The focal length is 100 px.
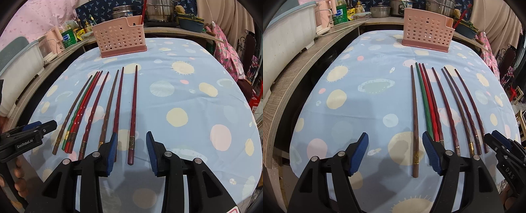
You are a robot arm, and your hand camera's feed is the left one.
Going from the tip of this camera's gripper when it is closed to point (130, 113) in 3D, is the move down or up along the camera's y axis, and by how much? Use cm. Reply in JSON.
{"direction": "up", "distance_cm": 3.1}

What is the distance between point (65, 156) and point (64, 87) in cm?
24.5

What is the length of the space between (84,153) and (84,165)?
0.293ft

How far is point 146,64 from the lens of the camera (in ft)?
0.839

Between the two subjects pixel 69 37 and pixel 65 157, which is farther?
pixel 69 37

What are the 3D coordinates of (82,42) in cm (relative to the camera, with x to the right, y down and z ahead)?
(-34.0, -46.5, 52.0)

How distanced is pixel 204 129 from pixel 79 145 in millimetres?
202

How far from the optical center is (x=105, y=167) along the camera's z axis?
6.7cm

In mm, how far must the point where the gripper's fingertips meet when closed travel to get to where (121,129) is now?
32

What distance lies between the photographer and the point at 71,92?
0.828ft

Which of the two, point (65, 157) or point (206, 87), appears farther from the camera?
point (206, 87)

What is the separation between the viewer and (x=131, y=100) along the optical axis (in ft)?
0.615

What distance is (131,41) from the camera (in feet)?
1.000

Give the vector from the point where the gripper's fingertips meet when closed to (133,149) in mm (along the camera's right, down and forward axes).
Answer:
(1, 17, 2)

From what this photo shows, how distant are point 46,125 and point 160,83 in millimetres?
231

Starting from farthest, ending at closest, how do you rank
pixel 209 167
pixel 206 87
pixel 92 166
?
pixel 206 87 → pixel 209 167 → pixel 92 166

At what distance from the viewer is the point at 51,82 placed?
0.378 meters

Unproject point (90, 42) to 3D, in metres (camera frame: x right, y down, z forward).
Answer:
(-0.305, -0.501, 0.581)

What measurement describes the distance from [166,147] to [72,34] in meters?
0.991

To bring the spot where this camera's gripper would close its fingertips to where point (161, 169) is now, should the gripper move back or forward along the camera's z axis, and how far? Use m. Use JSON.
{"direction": "back", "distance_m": 0.064}

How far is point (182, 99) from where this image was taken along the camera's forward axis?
167 mm

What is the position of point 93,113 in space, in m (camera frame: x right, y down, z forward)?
(-0.073, 0.008, 0.183)

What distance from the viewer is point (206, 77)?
0.190m

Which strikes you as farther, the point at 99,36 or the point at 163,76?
the point at 99,36

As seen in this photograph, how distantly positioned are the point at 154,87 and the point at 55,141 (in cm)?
23.5

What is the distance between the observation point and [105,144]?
0.095 metres

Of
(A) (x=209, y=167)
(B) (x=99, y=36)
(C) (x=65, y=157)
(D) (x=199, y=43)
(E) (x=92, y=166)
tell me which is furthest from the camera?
(D) (x=199, y=43)
